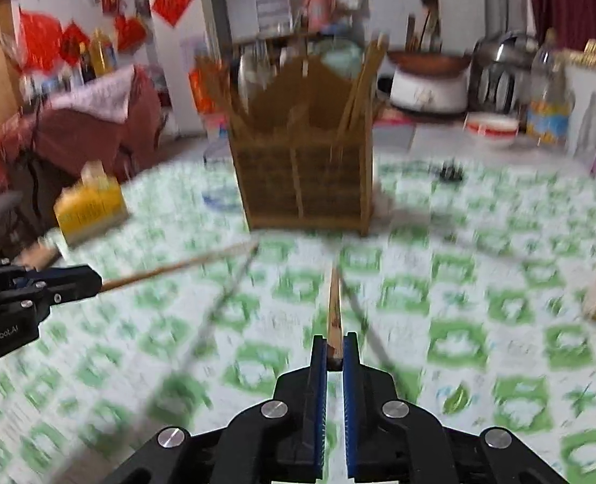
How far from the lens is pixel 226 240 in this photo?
384mm

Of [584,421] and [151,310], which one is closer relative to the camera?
[584,421]

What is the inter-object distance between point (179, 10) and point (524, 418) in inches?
111.20

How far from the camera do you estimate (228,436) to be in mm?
65

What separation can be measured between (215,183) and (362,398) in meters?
0.525

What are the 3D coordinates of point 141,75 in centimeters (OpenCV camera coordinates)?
(-99.0, -103.3, 169.8)

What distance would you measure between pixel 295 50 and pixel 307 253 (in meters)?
2.042

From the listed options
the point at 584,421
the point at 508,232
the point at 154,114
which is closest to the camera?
the point at 584,421

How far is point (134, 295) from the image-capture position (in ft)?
1.027

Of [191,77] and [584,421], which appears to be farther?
[191,77]

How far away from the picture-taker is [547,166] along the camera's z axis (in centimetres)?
49.0

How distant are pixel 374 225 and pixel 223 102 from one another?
0.212m

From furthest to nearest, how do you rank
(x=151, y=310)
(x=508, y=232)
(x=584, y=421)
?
(x=508, y=232) > (x=151, y=310) > (x=584, y=421)

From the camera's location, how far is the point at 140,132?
188.5 centimetres

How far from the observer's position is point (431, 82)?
0.742m

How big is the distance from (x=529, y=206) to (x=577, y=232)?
79 millimetres

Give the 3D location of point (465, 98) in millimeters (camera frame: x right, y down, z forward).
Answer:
(451, -409, 770)

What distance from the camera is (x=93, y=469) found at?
0.495ft

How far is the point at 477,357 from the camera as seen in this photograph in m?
0.195

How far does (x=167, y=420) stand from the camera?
0.620 feet

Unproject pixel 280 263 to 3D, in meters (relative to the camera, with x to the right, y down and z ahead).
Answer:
(-0.018, 0.022, 0.331)

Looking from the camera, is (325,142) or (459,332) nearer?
(459,332)
